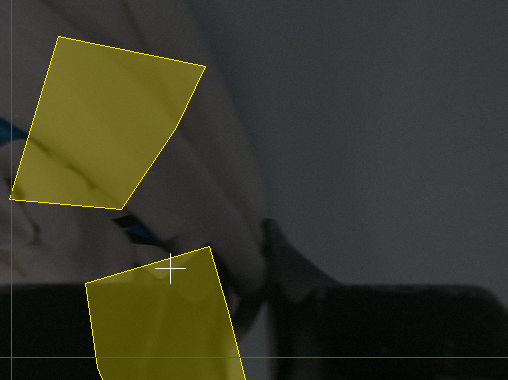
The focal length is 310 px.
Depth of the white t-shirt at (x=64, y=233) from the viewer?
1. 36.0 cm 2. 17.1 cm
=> 2.
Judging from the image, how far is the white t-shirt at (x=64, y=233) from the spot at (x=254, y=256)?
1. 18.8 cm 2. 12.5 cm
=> 2.
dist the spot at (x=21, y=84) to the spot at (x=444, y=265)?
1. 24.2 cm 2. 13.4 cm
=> 1.
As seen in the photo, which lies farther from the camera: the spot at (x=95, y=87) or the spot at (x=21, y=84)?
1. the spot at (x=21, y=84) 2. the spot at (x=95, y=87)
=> 1.
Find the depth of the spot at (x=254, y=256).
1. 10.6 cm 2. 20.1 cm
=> 1.
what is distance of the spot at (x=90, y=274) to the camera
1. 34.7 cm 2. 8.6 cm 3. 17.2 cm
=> 3.
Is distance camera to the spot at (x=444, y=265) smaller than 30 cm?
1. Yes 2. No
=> 1.
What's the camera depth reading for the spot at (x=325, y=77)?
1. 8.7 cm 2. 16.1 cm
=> 2.
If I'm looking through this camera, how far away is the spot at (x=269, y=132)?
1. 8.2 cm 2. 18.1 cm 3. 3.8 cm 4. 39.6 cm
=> 2.
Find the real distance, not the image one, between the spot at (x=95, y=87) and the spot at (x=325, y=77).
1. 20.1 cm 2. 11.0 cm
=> 2.
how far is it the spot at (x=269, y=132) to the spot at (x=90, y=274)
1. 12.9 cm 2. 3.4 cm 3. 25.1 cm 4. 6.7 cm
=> 1.
